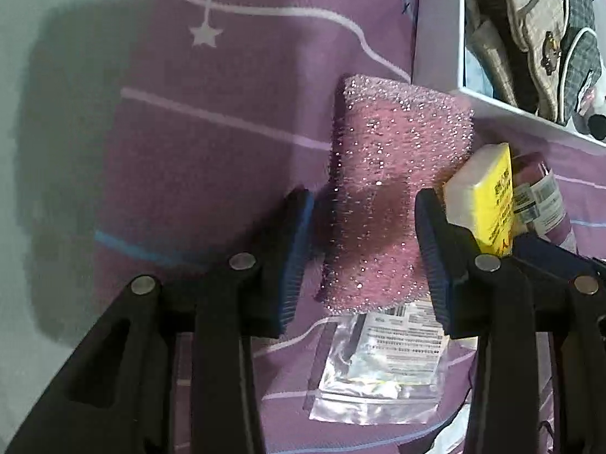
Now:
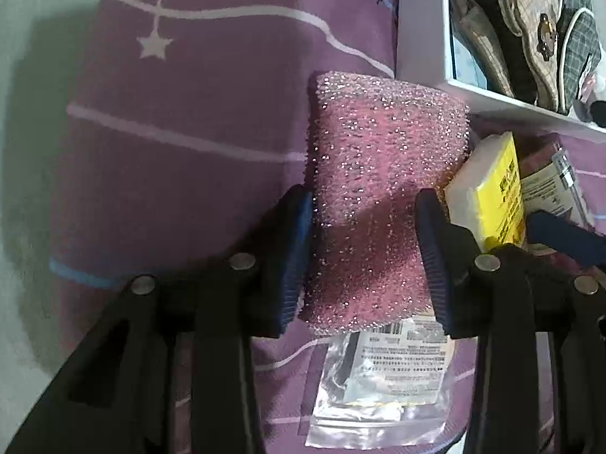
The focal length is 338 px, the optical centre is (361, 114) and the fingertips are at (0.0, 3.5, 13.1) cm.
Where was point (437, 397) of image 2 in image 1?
[431, 378]
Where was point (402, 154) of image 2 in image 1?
[415, 152]
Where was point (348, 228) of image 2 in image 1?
[366, 216]
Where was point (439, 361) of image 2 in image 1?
[436, 344]
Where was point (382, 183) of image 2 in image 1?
[397, 177]
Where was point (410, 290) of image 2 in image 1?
[416, 275]
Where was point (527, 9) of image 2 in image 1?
[534, 27]
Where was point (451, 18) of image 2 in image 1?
[465, 31]
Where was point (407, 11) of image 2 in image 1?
[425, 22]
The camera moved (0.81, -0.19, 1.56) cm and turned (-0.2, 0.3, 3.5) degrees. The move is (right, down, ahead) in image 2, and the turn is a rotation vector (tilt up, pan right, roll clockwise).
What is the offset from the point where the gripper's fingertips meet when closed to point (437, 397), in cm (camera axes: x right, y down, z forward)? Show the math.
Same point in image 1: (431, 378)
Lens distortion: too large to triangulate
Depth ≈ 12.3 cm
Right of the camera ≈ 3.8 cm
Down from the camera ≈ 14.3 cm
From the fingertips = (right, down, depth) - fingertips = (3.8, 14.3, 12.3) - (0.0, 3.5, 13.1) = (3.8, 10.8, -0.8) cm
Is that point where the fingertips would close? no
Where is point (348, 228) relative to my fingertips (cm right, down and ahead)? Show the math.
Same point in image 1: (366, 216)
Lens distortion: small
Corrected for the turn = (366, 216) rotated by (0.2, -0.3, -3.5) degrees = (370, 214)
Parallax in x = 370 - 348 = 22 px
Pixels from centre = 370 - 361 = 9 px
Depth = (focal length · move right - pixels from centre · move ahead) / parallax = (338 · 0.81 - 9 · 1.56) / 22 = (273.78 - 14.04) / 22 = 259.74 / 22 = 11.8 cm
Right of the camera = (x - centre x) · depth / focal length = (348 - 361) · 11.8 / 338 = -0.5 cm
Down from the camera = (y - centre y) · depth / focal length = (228 - 114) · 11.8 / 338 = 4.0 cm
From the fingertips = (right, down, depth) - fingertips = (-0.5, 4.0, 11.8) - (0.0, 3.5, 13.1) = (-0.5, 0.5, -1.3) cm
Is that point where the fingertips would close? yes
